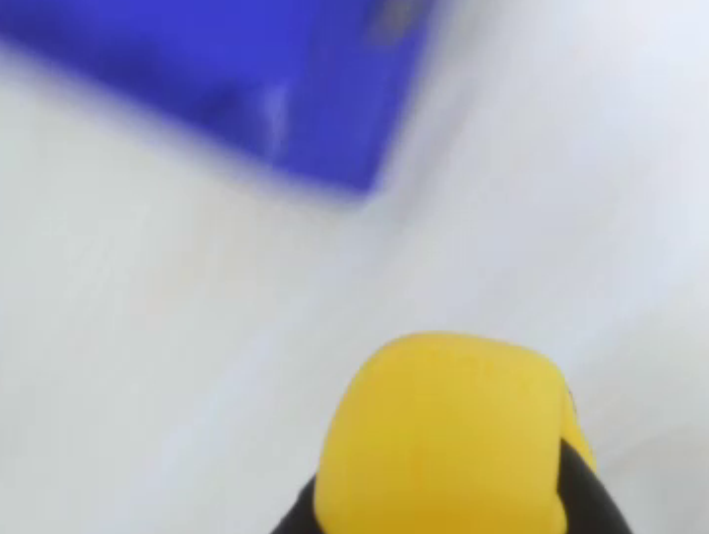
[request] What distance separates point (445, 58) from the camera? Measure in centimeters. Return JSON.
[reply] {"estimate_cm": 23.7}
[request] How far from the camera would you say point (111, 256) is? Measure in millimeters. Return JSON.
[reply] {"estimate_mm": 280}
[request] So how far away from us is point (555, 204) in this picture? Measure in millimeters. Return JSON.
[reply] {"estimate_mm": 231}
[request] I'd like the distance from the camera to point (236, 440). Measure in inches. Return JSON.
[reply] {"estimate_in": 10.7}
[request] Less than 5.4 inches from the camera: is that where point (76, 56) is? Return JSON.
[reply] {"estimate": false}
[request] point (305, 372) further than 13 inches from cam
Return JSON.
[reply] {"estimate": false}
